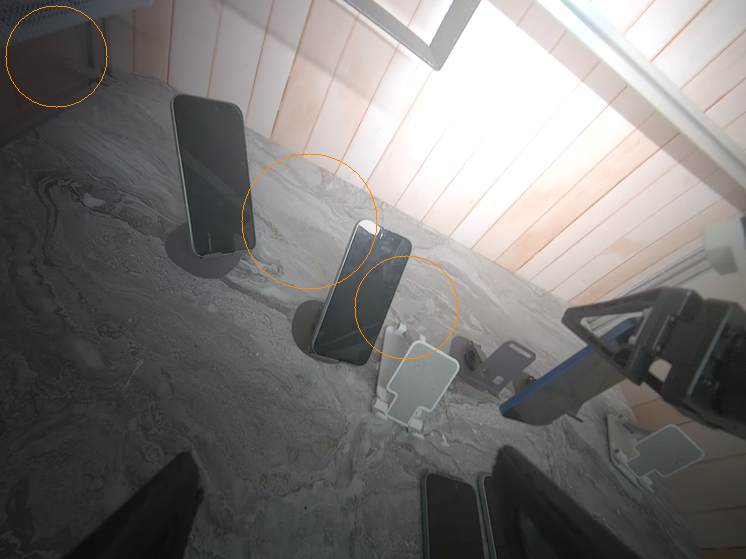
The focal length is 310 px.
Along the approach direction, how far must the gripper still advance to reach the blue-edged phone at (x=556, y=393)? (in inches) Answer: about 6.3 in
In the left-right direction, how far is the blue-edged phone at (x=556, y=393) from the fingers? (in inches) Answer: right by 8.0 in
